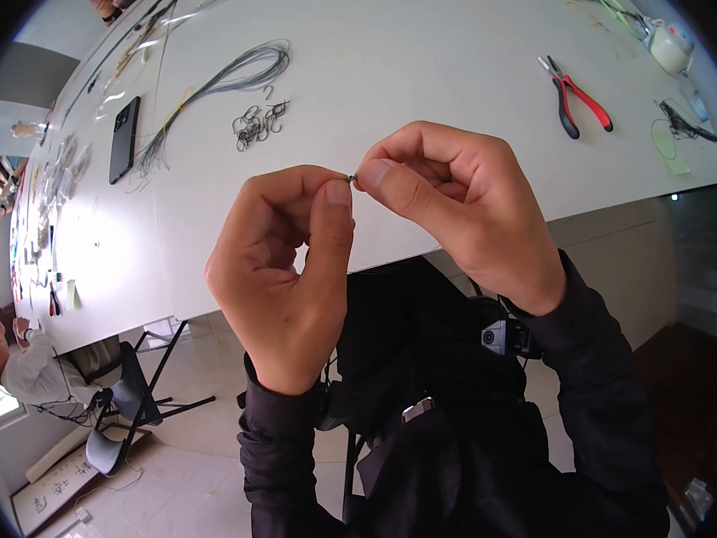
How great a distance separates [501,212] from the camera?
0.380 ft

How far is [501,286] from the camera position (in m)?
0.13

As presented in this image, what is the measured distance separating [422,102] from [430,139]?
0.17 metres

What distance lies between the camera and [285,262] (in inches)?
5.92

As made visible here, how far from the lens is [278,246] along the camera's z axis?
0.15 m

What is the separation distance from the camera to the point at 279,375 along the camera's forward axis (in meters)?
0.14

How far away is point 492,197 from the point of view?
119mm

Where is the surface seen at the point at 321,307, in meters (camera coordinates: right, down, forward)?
(-0.017, 0.018, 0.125)

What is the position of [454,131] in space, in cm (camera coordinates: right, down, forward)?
(4.8, -7.0, 12.0)

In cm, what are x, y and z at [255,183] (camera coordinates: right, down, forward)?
(-4.5, -3.8, 11.2)

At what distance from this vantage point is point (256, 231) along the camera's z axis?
114 millimetres

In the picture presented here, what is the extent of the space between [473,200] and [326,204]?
0.237ft

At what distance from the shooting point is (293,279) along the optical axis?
0.13m

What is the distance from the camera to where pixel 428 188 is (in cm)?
11.9
